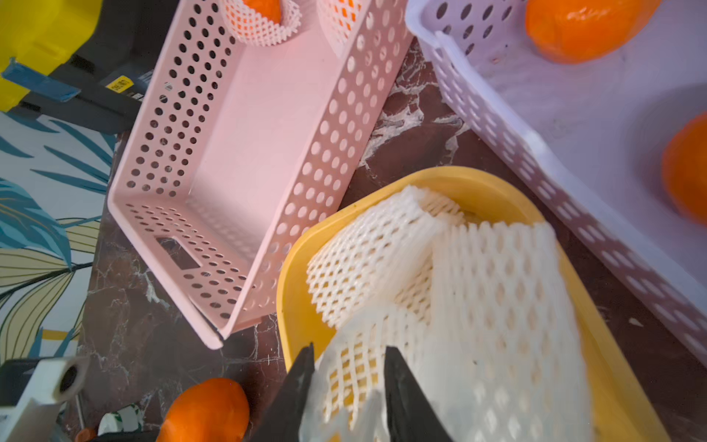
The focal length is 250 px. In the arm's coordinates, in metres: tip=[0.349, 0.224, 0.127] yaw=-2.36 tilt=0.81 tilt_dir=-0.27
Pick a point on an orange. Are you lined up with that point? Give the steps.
Orange: at (210, 411)
Where the gripper would land if it went straight down: (415, 318)
Offset right in the picture ~ -0.171 m
Offset up in the picture ~ -0.078 m
Picture right, in the arm's axes = (cos(yaw), sin(yaw)) = (cos(-2.36), sin(-2.36)) = (-0.710, -0.704)
Picture up, in the arm's axes = (-sin(yaw), cos(yaw)) = (0.704, -0.710)
Move = offset right * picture right + offset up * picture up = -0.171 * (-0.710, -0.704) + (-0.078) * (0.704, -0.710) = (0.066, 0.176) m
New position = tip + move = (0.349, 0.224) + (0.066, 0.176) = (0.415, 0.400) m
Distance to move = sqrt(0.066**2 + 0.176**2) = 0.188 m
Lined up (within 0.02 m)? 0.188 >= 0.02, so no
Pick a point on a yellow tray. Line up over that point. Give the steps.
Yellow tray: at (624, 416)
Where the gripper would land if it went straight down: (415, 318)
Offset right in the picture ~ 0.091 m
Offset up in the picture ~ -0.019 m
Picture right, in the arm's axes = (cos(yaw), sin(yaw)) = (cos(-2.36), sin(-2.36)) = (-0.710, -0.704)
Picture up, in the arm's axes = (-sin(yaw), cos(yaw)) = (0.704, -0.710)
Move = offset right * picture right + offset up * picture up = 0.091 * (-0.710, -0.704) + (-0.019) * (0.704, -0.710) = (-0.078, -0.051) m
New position = tip + move = (0.349, 0.224) + (-0.078, -0.051) = (0.271, 0.173) m
Distance to move = sqrt((-0.078)**2 + (-0.051)**2) = 0.093 m
Already lined up (within 0.02 m)? 0.093 >= 0.02, so no
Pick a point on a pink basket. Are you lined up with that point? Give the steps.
Pink basket: at (254, 125)
Where the gripper would land if it went straight down: (415, 318)
Offset right in the picture ~ -0.187 m
Offset up in the picture ~ 0.202 m
Picture right, in the arm's axes = (cos(yaw), sin(yaw)) = (cos(-2.36), sin(-2.36)) = (-0.710, -0.704)
Picture up, in the arm's axes = (-sin(yaw), cos(yaw)) = (0.704, -0.710)
Move = offset right * picture right + offset up * picture up = -0.187 * (-0.710, -0.704) + 0.202 * (0.704, -0.710) = (0.275, -0.012) m
New position = tip + move = (0.349, 0.224) + (0.275, -0.012) = (0.624, 0.212) m
Distance to move = sqrt(0.275**2 + (-0.012)**2) = 0.275 m
Lined up (within 0.02 m)? 0.275 >= 0.02, so no
